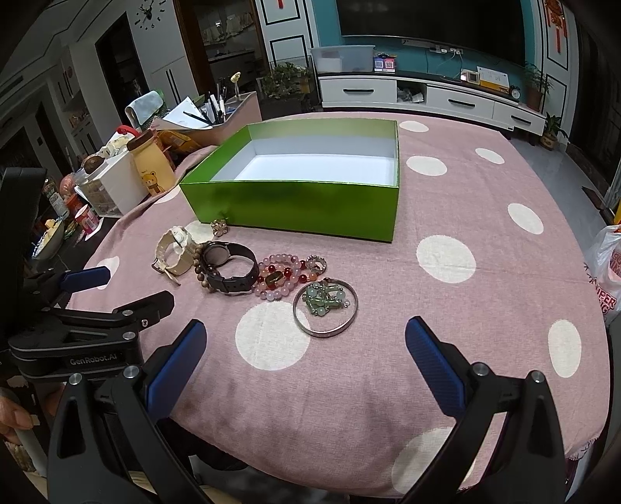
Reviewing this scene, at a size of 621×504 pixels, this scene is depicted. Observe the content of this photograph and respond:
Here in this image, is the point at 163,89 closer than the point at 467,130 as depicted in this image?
No

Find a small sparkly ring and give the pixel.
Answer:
[316,264]

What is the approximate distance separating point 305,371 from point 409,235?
0.19 m

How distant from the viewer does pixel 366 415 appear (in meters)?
0.15

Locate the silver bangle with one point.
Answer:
(325, 334)

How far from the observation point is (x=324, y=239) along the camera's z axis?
10.84 inches

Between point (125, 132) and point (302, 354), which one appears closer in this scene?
point (302, 354)

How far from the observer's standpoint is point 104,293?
0.27m

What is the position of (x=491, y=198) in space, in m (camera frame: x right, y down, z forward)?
(0.283, -0.082, 0.280)

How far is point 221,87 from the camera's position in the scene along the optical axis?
50.5cm

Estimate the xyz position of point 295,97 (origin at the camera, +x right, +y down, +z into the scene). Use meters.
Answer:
(-0.096, -1.228, 1.611)

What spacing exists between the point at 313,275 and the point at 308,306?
3.4 centimetres

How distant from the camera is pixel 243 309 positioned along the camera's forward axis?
229 mm

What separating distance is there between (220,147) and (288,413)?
376mm

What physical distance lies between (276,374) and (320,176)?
11.32 inches

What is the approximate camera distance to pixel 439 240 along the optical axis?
24.8 cm

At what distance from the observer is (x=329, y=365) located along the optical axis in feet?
0.60

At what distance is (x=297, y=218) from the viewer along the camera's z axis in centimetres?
27.1

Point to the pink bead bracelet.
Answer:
(278, 277)

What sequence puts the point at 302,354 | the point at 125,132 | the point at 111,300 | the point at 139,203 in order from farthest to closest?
the point at 139,203 → the point at 125,132 → the point at 111,300 → the point at 302,354
